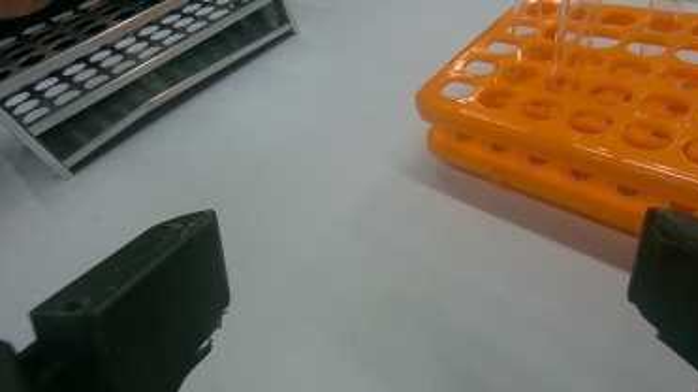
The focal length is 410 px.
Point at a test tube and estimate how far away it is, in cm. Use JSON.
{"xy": [563, 70], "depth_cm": 19.9}
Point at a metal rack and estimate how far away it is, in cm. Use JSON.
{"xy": [95, 65], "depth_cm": 31.3}
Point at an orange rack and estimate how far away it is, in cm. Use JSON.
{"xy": [668, 132], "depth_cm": 16.1}
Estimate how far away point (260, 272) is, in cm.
21.4
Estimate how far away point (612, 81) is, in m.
0.19
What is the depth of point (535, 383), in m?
0.15
